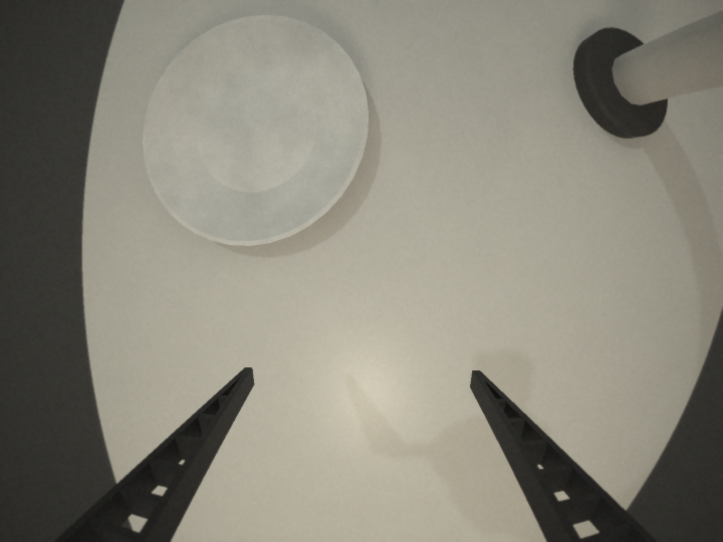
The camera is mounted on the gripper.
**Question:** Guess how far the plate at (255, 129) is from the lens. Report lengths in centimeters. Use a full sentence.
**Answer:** The plate at (255, 129) appears at a camera distance of 22.4cm.

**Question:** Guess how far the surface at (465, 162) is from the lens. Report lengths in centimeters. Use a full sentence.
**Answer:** The surface at (465, 162) appears at a camera distance of 23.0cm.

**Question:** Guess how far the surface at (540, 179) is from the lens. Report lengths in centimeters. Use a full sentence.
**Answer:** The surface at (540, 179) appears at a camera distance of 23.1cm.

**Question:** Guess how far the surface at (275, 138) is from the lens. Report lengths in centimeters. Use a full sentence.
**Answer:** The surface at (275, 138) appears at a camera distance of 22.5cm.

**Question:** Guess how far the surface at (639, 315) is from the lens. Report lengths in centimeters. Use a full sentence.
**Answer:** The surface at (639, 315) appears at a camera distance of 25.1cm.

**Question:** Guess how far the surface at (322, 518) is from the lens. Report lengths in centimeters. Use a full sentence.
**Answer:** The surface at (322, 518) appears at a camera distance of 29.8cm.

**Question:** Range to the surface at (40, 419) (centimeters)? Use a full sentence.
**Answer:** Looking through the camera, the surface at (40, 419) is about 108.6cm away.

